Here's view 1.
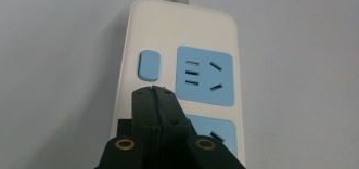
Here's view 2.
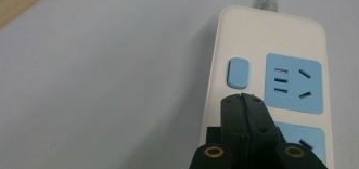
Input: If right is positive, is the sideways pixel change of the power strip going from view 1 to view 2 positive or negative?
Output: positive
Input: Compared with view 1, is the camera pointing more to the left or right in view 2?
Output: left
